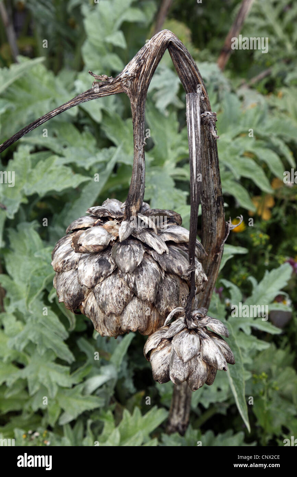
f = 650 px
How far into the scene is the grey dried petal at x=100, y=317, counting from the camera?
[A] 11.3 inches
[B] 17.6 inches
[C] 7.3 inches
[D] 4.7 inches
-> B
